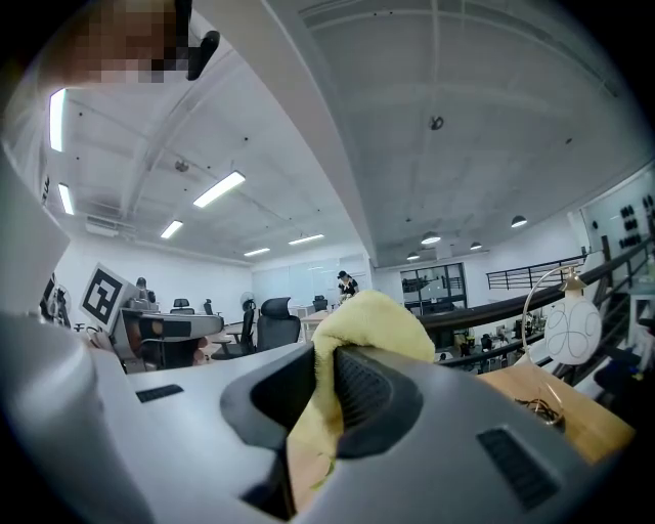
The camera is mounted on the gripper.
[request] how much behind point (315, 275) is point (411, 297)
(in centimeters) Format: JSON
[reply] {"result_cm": 105}
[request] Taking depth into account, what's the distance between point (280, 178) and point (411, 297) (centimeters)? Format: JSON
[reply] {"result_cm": 688}
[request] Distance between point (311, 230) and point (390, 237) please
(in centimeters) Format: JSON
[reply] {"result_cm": 340}
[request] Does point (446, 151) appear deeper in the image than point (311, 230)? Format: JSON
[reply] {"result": false}
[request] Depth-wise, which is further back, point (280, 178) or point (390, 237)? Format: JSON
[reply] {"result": "point (390, 237)"}
